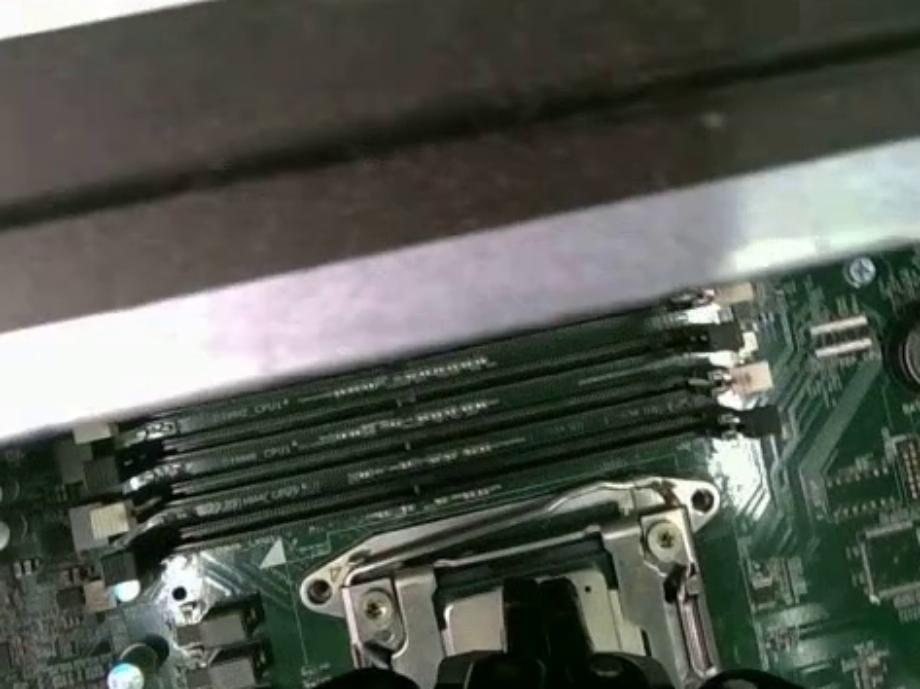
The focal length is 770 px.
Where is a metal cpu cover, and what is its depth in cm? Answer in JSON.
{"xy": [417, 592], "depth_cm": 17.6}
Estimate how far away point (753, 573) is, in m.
0.188
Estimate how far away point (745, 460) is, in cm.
18.9
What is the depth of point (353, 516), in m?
0.181
